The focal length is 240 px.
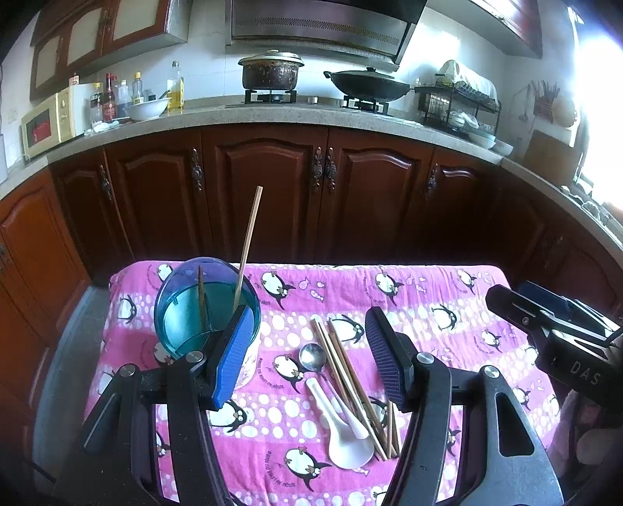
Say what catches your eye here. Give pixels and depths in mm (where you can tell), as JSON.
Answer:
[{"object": "white spoon", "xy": [343, 436], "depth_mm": 230}, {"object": "pot", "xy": [271, 72], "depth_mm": 655}, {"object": "wok", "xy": [368, 84], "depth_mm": 725}, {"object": "metal spoon", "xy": [312, 356], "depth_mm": 324}, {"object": "microwave", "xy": [47, 121]}, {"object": "pink penguin cloth", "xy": [428, 304], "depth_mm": 397}]

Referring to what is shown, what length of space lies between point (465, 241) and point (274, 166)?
95.7cm

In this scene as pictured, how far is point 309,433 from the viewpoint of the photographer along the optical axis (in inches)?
9.25

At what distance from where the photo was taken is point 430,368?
70 millimetres

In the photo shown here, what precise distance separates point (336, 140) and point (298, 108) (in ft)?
0.521

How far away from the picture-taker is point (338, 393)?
11.17 inches

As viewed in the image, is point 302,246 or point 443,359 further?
point 302,246

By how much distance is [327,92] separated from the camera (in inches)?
40.22

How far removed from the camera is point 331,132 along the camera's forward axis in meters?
0.670

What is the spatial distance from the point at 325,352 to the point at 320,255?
25.63 inches

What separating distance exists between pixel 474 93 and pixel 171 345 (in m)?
1.552

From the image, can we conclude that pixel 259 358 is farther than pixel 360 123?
No

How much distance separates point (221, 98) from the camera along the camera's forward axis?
0.961 m

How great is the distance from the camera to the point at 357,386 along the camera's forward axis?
0.945 ft

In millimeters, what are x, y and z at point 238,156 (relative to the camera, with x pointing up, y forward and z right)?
(309, 687, -219)

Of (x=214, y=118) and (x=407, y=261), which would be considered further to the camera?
(x=407, y=261)

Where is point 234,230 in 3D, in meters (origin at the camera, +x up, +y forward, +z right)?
(0.089, 0.852, -0.272)

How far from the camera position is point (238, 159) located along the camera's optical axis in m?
0.694
